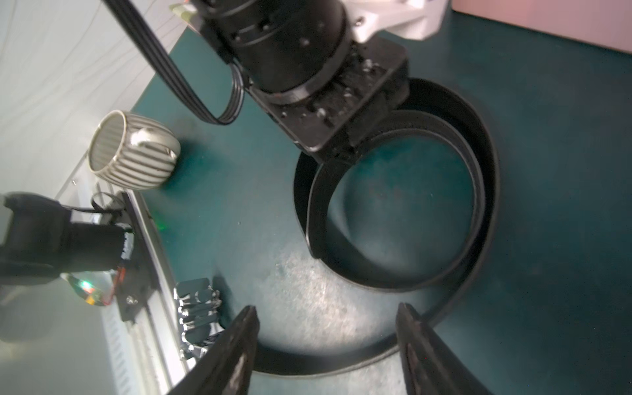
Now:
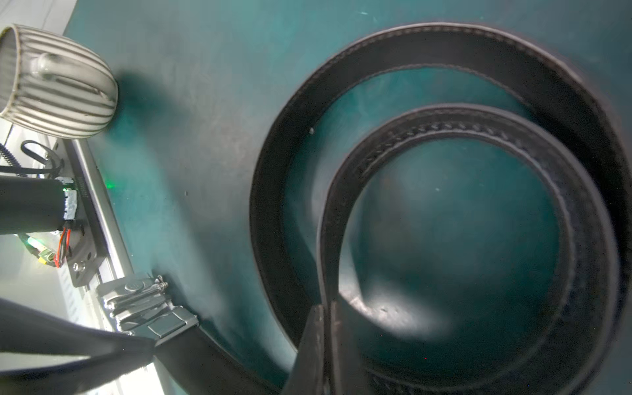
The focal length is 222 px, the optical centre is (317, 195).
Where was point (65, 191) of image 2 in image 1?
[125, 233]
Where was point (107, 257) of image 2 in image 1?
[157, 290]
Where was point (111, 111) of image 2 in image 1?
[173, 167]
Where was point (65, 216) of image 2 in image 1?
[123, 256]
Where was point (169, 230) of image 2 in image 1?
[223, 256]
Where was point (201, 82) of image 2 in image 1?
[253, 142]
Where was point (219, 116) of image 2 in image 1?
[269, 165]
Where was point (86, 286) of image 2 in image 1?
[131, 321]
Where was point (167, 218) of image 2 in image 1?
[221, 246]
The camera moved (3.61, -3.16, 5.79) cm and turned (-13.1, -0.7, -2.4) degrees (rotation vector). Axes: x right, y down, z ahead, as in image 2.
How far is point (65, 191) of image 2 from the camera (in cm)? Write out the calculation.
In image 1: (125, 233)
Lens distortion: small
Without the rotation = (125, 233) rotated by (13.1, 0.7, 2.4) degrees = (131, 174)
Shift in x = 131 - 65 = 66 px
Pixels from centre = 131 - 317 = -186 px
Depth = (focal length * move right - pixels from centre * move ahead) / shift = (222 * 3.61 - (-186) * 5.79) / 66 = (801.42 - (-1076.94)) / 66 = 1878.36 / 66 = 28.5 cm
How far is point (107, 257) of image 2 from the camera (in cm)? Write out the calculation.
In image 1: (157, 290)
Lens distortion: small
Without the rotation = (157, 290) rotated by (13.1, 0.7, 2.4) degrees = (168, 228)
Shift in x = 168 - 107 = 61 px
Pixels from centre = 168 - 317 = -149 px
Depth = (focal length * move right - pixels from centre * move ahead) / shift = (222 * 3.61 - (-149) * 5.79) / 61 = (801.42 - (-862.71)) / 61 = 1664.13 / 61 = 27.3 cm
